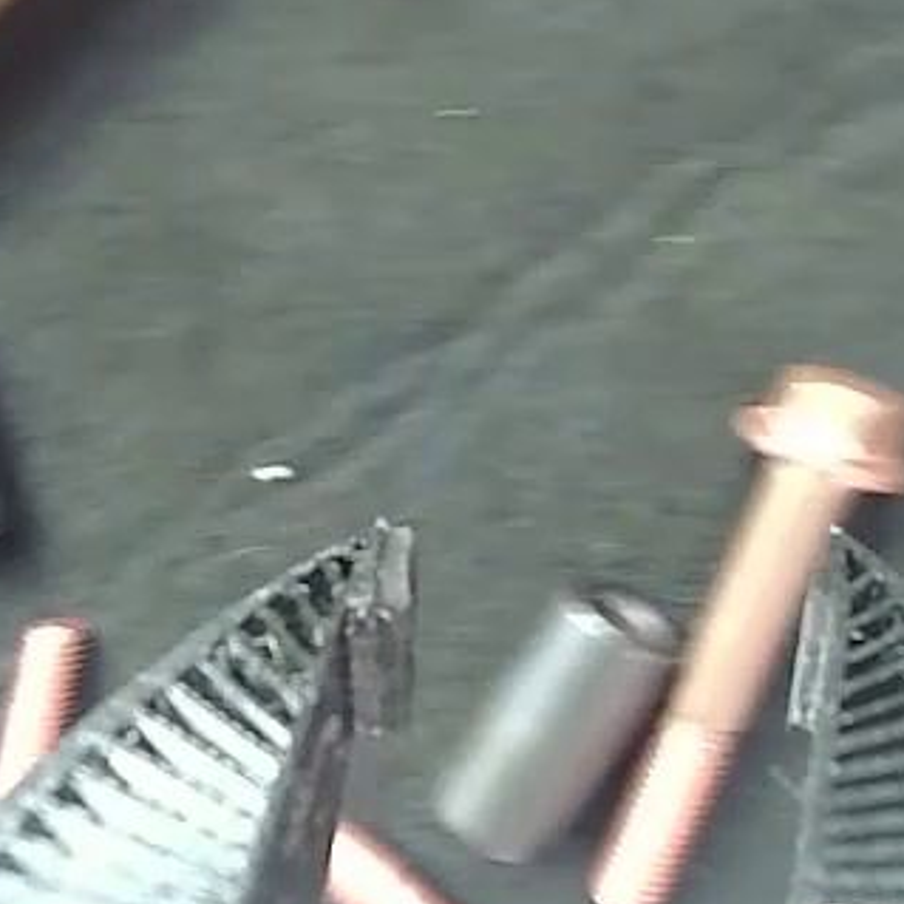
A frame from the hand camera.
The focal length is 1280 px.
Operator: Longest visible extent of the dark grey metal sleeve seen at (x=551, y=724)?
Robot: about 4.4 cm
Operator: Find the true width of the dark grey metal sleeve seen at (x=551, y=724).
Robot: about 2.0 cm
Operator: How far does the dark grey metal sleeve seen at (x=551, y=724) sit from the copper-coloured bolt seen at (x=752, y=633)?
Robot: about 3.1 cm
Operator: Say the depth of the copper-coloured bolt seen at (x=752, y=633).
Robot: about 16.4 cm
